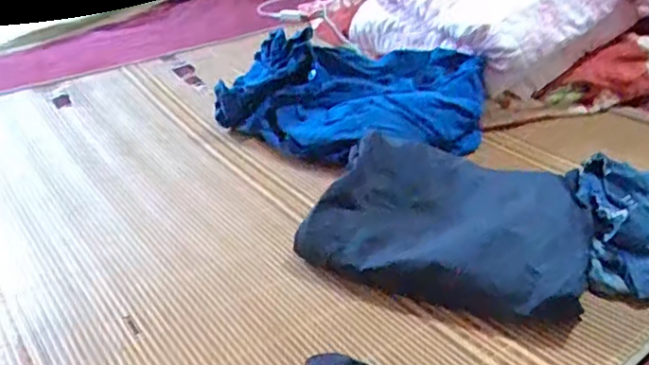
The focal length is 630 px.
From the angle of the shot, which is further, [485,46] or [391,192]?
[485,46]

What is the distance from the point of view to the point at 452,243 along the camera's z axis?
0.65 m

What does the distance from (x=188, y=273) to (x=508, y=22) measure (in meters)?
0.60

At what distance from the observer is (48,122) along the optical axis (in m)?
0.99

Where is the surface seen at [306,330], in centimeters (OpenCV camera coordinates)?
(-1.8, 14.2, 60.9)

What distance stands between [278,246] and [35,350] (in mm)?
270

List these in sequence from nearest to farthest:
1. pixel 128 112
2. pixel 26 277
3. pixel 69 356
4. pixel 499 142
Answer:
pixel 69 356
pixel 26 277
pixel 499 142
pixel 128 112

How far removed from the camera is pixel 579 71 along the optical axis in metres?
0.99

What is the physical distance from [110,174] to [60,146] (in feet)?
0.43

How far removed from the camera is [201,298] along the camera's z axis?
0.64 meters

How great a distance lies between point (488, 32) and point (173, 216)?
1.713ft

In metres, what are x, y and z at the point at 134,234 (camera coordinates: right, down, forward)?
(-0.222, 0.062, 0.743)

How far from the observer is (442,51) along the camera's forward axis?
1011mm

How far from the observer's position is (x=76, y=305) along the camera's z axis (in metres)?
0.62

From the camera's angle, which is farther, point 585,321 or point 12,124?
point 12,124

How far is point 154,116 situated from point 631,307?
736 mm

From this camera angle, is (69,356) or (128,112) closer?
(69,356)

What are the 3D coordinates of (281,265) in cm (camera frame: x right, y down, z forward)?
(-4.7, 9.1, 69.4)

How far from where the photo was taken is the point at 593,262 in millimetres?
628

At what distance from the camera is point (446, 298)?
634 mm

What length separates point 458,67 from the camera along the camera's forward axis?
0.97 metres

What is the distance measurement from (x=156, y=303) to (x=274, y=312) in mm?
119

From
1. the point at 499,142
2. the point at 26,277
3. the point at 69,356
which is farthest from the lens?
the point at 499,142
